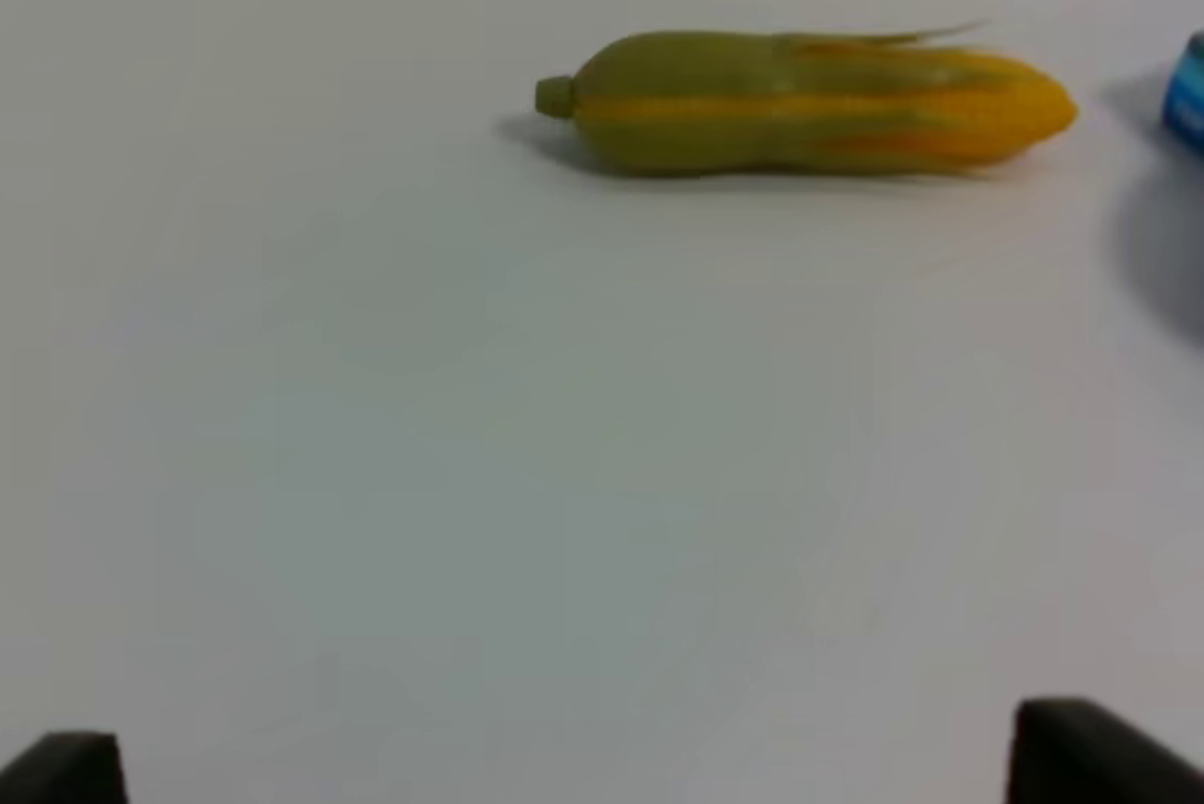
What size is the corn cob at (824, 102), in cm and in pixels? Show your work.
True size ≈ 18.5 cm
Endpoints: (536, 107), (1072, 99)
Apparent size = sqrt((1072 - 536)^2 + (107 - 99)^2) = 536 px
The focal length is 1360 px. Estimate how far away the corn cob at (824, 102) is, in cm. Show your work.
Distance from the camera = focal length * true size / apparent size = 1360 * 18.5 / 536 = 46.9 cm
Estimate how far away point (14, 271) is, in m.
0.470
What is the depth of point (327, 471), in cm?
41.5
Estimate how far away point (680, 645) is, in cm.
37.4
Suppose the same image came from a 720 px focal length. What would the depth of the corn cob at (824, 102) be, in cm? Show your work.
Distance from the camera = focal length * true size / apparent size = 720 * 18.5 / 536 = 24.9 cm
